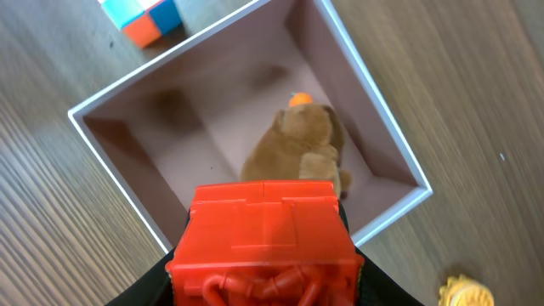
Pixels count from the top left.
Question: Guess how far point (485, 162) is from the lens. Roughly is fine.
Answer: 322 mm.

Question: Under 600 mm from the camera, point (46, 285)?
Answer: Yep.

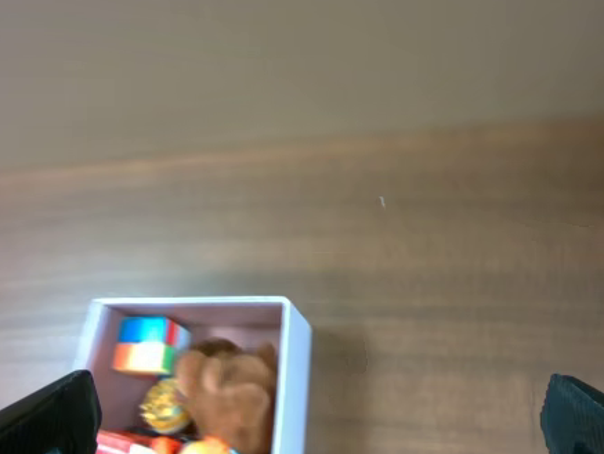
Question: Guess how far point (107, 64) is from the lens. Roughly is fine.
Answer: 493 mm.

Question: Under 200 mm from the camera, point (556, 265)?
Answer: Nope.

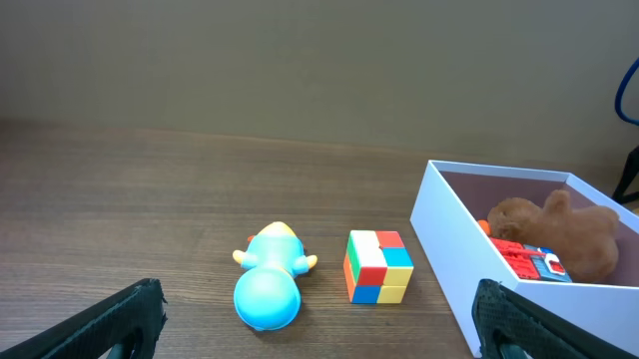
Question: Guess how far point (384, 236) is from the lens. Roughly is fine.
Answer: 317 mm.

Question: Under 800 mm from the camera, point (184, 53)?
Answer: Yep.

